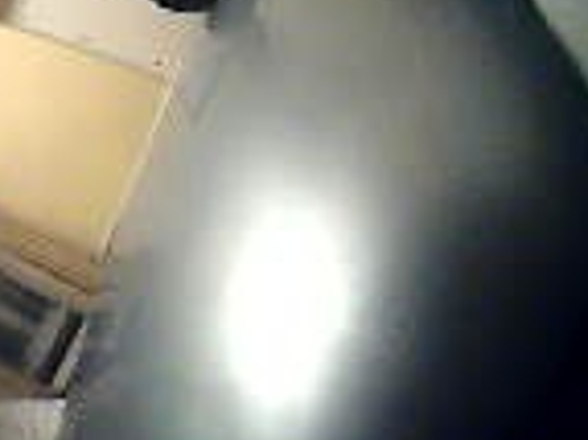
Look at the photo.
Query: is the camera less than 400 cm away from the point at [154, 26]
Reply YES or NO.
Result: YES
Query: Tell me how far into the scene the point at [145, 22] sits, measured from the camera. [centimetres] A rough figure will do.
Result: 205 cm
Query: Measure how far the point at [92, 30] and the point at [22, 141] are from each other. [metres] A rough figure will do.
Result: 1.11 m
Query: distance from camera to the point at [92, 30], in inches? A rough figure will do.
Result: 73 in
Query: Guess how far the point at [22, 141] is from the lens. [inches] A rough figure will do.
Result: 69 in
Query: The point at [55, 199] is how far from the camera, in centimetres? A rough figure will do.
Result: 194 cm
